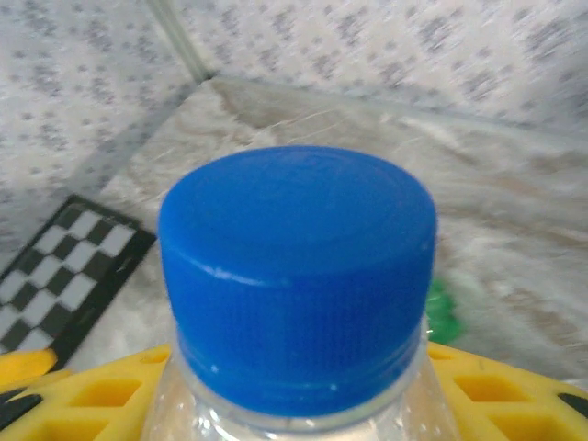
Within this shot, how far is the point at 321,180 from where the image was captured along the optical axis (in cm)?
6.6

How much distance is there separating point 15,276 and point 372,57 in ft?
1.951

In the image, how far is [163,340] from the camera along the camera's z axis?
1.395 ft

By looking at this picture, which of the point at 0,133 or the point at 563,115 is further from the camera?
the point at 0,133

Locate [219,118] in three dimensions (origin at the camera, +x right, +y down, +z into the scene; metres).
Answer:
(-0.135, -0.180, 0.633)

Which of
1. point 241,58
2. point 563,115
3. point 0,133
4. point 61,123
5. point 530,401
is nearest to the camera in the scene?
point 530,401

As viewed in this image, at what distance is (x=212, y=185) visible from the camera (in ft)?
0.214

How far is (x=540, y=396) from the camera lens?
6.1cm

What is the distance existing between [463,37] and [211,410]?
0.472 m

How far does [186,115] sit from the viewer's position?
0.672 meters

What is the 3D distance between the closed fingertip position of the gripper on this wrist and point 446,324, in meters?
0.246

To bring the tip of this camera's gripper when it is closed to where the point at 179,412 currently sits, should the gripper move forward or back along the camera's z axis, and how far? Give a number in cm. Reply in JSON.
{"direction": "back", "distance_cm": 2.6}

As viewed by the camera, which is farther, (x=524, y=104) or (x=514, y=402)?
(x=524, y=104)

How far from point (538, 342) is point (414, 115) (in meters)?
0.320

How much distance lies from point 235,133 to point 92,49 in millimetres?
275

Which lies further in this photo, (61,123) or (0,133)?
(61,123)

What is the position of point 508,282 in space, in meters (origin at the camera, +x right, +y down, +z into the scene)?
(0.207, 0.060, 0.345)

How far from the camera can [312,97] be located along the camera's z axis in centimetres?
58.8

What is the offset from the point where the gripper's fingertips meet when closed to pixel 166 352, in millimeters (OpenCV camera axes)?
(-31, -5, -12)

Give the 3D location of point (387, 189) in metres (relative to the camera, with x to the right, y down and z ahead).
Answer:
(0.016, -0.006, 0.063)

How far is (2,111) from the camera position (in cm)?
52.2

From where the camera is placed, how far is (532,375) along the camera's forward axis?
6.9 centimetres

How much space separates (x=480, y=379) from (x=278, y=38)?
23.54 inches

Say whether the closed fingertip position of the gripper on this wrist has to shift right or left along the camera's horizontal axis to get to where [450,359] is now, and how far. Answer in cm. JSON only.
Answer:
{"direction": "right", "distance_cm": 3.2}

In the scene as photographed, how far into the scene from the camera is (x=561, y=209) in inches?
14.48

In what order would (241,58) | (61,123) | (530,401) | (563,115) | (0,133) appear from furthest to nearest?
(241,58)
(61,123)
(0,133)
(563,115)
(530,401)

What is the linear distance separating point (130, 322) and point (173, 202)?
45.7 cm
